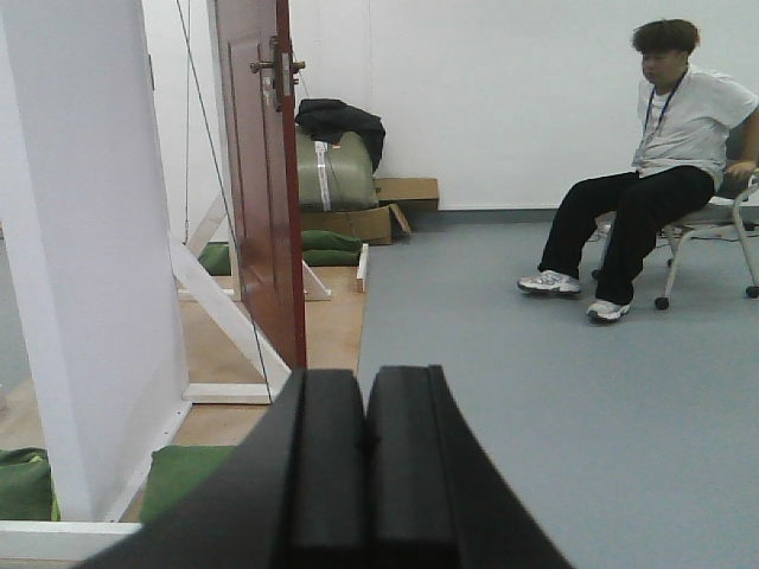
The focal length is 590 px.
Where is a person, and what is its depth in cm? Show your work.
Pixel: (676, 132)
Edges: (591, 321), (708, 72)
Span in pixels = √((708 - 591)² + (321 - 72)²) = 275 px
True span ≈ 114.1 cm
Distance from the camera = focal length × true span / span in pixels = 590 × 114.1 / 275 = 244.8 cm
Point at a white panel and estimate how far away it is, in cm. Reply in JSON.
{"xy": [83, 237], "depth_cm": 130.9}
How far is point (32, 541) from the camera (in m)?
1.280
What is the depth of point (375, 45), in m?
3.972
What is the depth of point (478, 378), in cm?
208.8
